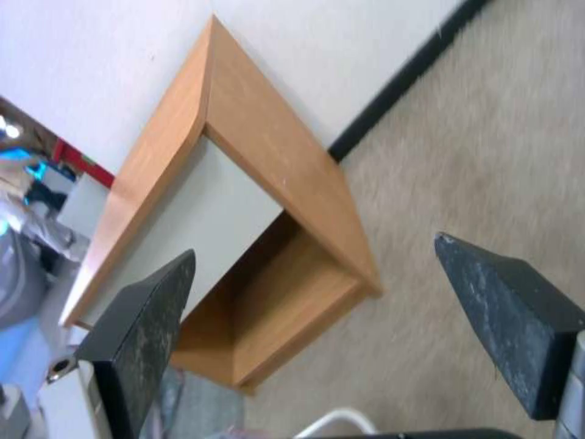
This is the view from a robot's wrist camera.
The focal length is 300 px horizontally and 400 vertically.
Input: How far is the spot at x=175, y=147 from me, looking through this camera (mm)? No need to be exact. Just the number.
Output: 367
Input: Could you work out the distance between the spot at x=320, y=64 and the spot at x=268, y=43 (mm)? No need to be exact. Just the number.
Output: 132
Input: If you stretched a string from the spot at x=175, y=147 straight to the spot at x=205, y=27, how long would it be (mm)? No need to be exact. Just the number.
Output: 323
